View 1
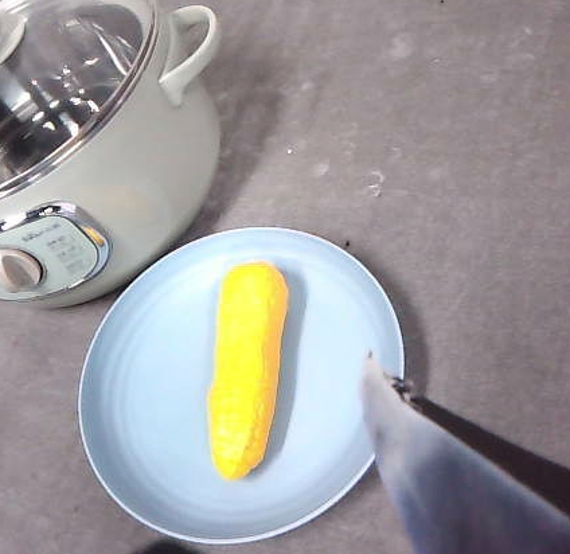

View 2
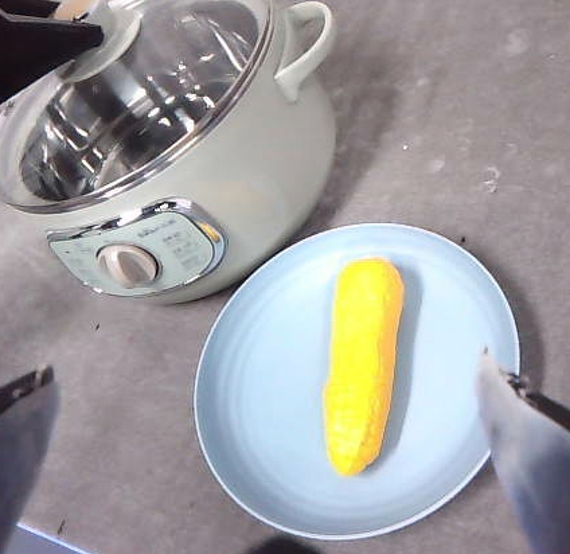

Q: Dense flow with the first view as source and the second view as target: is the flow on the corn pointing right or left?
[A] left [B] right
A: B
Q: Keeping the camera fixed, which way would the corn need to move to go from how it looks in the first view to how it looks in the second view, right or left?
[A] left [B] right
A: B
